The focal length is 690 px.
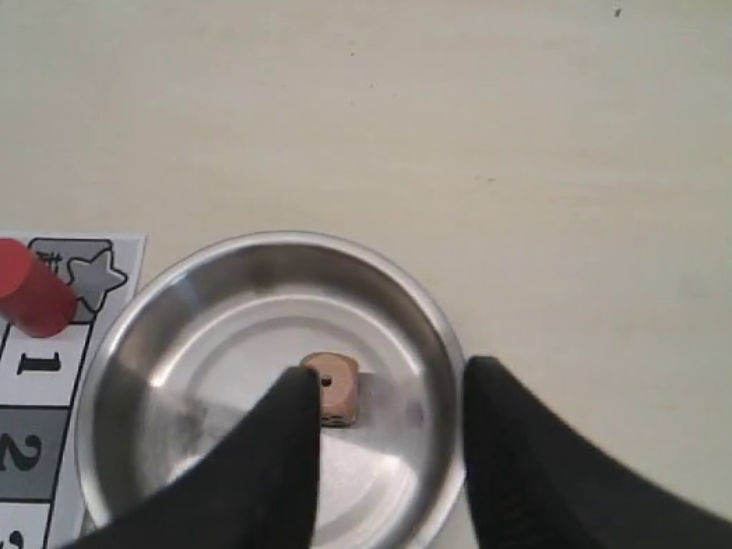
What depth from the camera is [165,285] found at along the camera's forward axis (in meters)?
0.34

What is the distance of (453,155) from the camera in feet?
1.39

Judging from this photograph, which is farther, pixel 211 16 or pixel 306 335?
pixel 211 16

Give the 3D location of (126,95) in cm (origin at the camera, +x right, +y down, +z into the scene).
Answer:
(-15.8, -11.8, 45.3)

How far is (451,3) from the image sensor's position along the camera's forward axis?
0.48m

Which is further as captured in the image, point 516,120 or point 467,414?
point 516,120

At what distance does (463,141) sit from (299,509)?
35.8 cm

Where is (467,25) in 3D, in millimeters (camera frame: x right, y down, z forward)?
(70, -172, 472)

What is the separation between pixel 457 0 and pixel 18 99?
0.30 meters

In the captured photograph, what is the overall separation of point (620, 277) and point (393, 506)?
17.6 centimetres

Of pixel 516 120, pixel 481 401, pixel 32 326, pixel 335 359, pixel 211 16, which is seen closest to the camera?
pixel 481 401

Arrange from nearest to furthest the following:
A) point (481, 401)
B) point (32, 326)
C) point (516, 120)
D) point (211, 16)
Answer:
point (481, 401) → point (32, 326) → point (516, 120) → point (211, 16)

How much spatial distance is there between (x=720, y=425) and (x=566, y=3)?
0.30 metres

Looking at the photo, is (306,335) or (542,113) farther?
(542,113)

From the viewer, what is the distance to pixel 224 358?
0.37 meters

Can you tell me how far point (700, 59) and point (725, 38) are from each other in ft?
0.09

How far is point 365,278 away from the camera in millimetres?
356

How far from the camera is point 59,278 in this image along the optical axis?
0.37 meters

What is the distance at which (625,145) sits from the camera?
16.65 inches

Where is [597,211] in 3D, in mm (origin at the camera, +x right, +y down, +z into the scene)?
(135, -37, 403)

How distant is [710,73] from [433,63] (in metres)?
0.18

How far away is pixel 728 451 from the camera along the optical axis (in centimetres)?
34.1

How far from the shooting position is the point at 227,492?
75 mm
